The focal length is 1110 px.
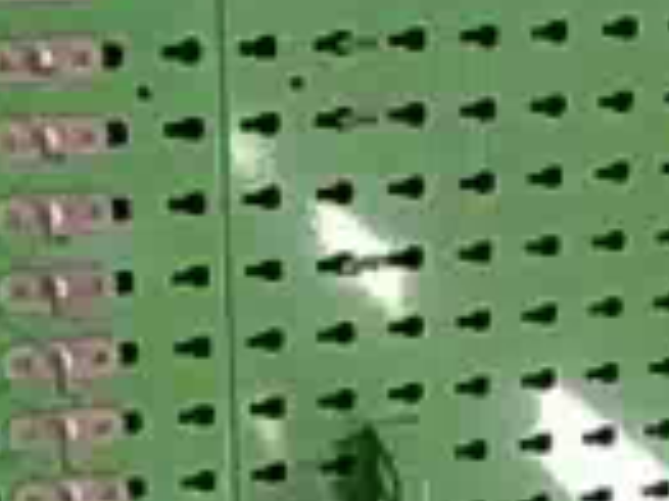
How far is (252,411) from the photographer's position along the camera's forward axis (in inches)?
30.40

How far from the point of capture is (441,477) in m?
0.820

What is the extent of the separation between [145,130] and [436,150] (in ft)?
0.643

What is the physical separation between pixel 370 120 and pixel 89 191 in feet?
0.630

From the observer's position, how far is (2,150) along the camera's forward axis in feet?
2.190

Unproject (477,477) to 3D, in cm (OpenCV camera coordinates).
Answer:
(9.9, 16.3, 82.9)

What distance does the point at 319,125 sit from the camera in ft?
2.413

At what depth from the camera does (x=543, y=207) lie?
782 mm

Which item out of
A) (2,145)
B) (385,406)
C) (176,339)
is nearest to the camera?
(2,145)

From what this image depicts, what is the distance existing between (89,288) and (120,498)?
15.3 centimetres

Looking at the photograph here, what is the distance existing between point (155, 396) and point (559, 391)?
0.292 meters

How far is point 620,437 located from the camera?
852 millimetres

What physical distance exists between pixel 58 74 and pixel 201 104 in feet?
0.305

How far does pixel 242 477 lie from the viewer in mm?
777

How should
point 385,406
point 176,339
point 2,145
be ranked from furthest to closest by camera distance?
point 385,406 → point 176,339 → point 2,145

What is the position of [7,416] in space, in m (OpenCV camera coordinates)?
(-0.219, 0.111, 0.718)

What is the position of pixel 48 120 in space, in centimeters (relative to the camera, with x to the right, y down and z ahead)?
(-18.0, -8.1, 67.1)

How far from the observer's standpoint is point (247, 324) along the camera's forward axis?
74.6 cm

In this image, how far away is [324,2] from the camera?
699 mm

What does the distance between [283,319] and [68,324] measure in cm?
14.4

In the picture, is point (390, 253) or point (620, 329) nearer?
point (390, 253)

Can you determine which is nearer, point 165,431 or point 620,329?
point 165,431

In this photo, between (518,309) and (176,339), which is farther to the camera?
(518,309)
